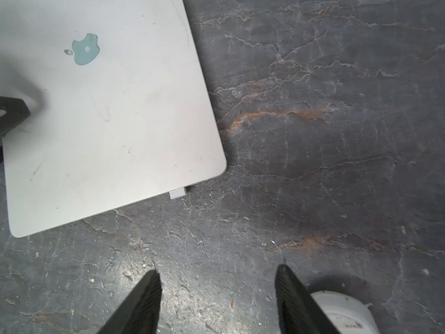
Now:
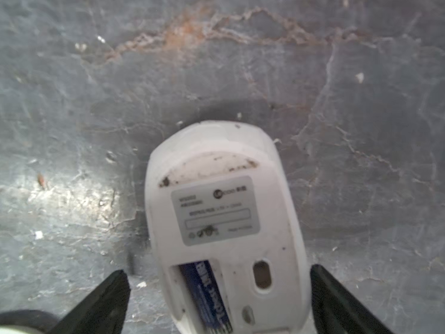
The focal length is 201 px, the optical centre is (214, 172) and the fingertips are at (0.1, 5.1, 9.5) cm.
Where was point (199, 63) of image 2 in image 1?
[319, 255]
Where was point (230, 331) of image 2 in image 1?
out of view
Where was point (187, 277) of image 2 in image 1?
out of view
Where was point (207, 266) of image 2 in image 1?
out of view
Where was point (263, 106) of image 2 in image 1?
[358, 281]
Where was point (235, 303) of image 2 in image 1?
out of view
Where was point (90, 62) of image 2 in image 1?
[267, 251]
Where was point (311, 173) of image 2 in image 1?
[402, 333]
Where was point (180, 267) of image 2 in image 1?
out of view
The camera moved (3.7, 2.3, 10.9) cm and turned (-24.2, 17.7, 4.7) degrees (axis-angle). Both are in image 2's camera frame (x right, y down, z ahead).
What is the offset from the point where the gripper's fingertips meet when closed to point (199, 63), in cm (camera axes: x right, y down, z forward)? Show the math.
Match in image 1: (319, 255)
Lens distortion: small, but non-square pixels can throw off triangulation
Depth ≈ 8.1 cm
Right of the camera ≈ -0.6 cm
Down from the camera ≈ -4.0 cm
Offset = (right, down, depth) − fingertips = (-0.6, -4.0, 8.1) − (0.1, 5.1, 9.5) = (-0.7, -9.1, -1.4) cm
Would closing now pinch that exact spot? no
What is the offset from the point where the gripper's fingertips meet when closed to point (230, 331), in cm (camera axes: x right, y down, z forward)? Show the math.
Match in image 1: out of view, so can't triangulate
Depth ≈ 8.0 cm
Right of the camera ≈ 0.6 cm
Down from the camera ≈ 5.9 cm
Offset = (right, down, depth) − fingertips = (0.6, 5.9, 8.0) − (0.1, 5.1, 9.5) = (0.5, 0.8, -1.5) cm
Would closing now pinch that exact spot? yes
